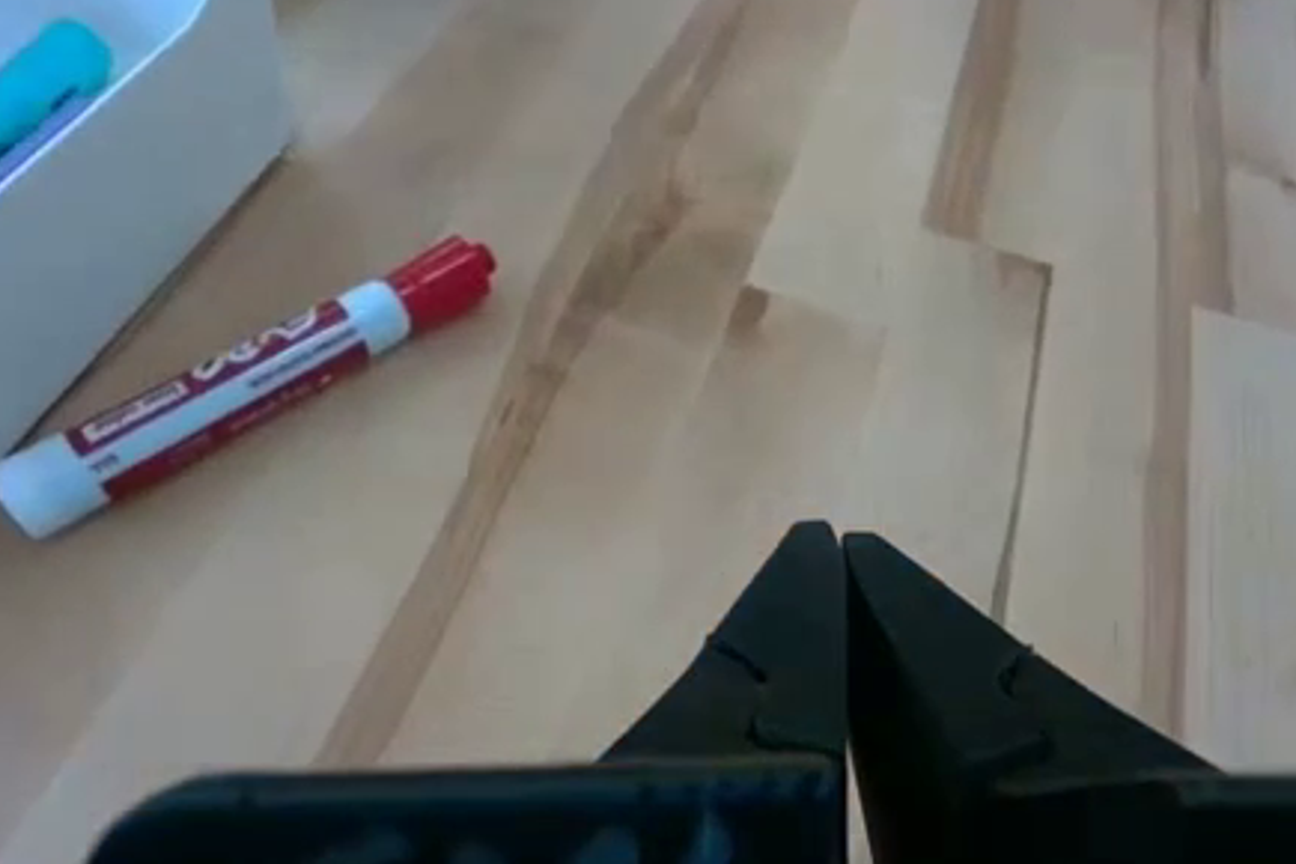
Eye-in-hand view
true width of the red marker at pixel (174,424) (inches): 0.7
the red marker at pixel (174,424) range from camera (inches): 8.5
